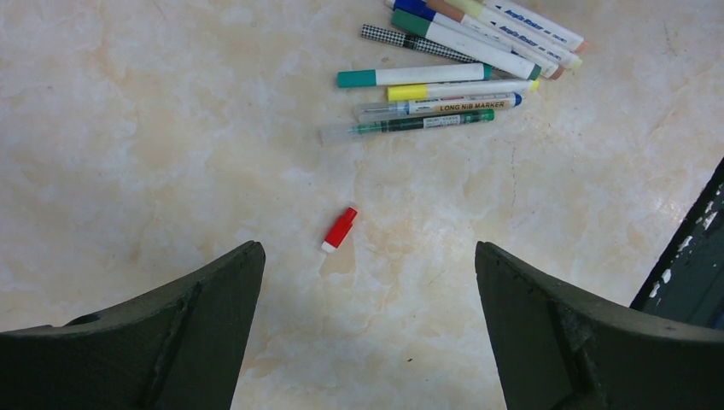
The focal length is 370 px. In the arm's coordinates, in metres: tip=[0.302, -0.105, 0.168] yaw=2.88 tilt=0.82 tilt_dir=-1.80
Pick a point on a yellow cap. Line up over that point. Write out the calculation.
Yellow cap: at (400, 93)
Spot straight below the gripper: (374, 218)
Error right in the picture ≈ 0.021 m
Error up in the picture ≈ 0.100 m
Picture right, in the arm's axes = (cos(yaw), sin(yaw)) = (cos(2.88), sin(2.88)) = (-0.966, 0.259)
Picture up, in the arm's axes = (-sin(yaw), cos(yaw)) = (-0.259, -0.966)
Move = error right · picture right + error up · picture up = 0.021 · (-0.966, 0.259) + 0.100 · (-0.259, -0.966) = (-0.046, -0.091) m
Target = tip + move = (0.302, -0.105) + (-0.046, -0.091) = (0.256, -0.196) m
Distance to move = √((-0.046)² + (-0.091)²) = 0.102 m
Lined up to begin with (within 0.02 m)? 0.102 ≥ 0.02, so no
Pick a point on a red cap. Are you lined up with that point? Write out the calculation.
Red cap: at (342, 225)
Spot straight below the gripper: (374, 218)
Error right in the picture ≈ -0.025 m
Error up in the picture ≈ -0.006 m
Picture right, in the arm's axes = (cos(yaw), sin(yaw)) = (cos(2.88), sin(2.88)) = (-0.966, 0.259)
Picture up, in the arm's axes = (-sin(yaw), cos(yaw)) = (-0.259, -0.966)
Move = error right · picture right + error up · picture up = -0.025 · (-0.966, 0.259) + (-0.006) · (-0.259, -0.966) = (0.026, -0.001) m
Target = tip + move = (0.302, -0.105) + (0.026, -0.001) = (0.328, -0.106) m
Distance to move = √(0.026² + (-0.001)²) = 0.026 m
Lined up (within 0.02 m)? 0.026 ≥ 0.02, so no
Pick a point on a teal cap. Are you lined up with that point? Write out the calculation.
Teal cap: at (350, 79)
Spot straight below the gripper: (374, 218)
Error right in the picture ≈ -0.019 m
Error up in the picture ≈ 0.111 m
Picture right, in the arm's axes = (cos(yaw), sin(yaw)) = (cos(2.88), sin(2.88)) = (-0.966, 0.259)
Picture up, in the arm's axes = (-sin(yaw), cos(yaw)) = (-0.259, -0.966)
Move = error right · picture right + error up · picture up = -0.019 · (-0.966, 0.259) + 0.111 · (-0.259, -0.966) = (-0.010, -0.112) m
Target = tip + move = (0.302, -0.105) + (-0.010, -0.112) = (0.292, -0.217) m
Distance to move = √((-0.010)² + (-0.112)²) = 0.112 m
Lined up (within 0.02 m)? 0.112 ≥ 0.02, so no
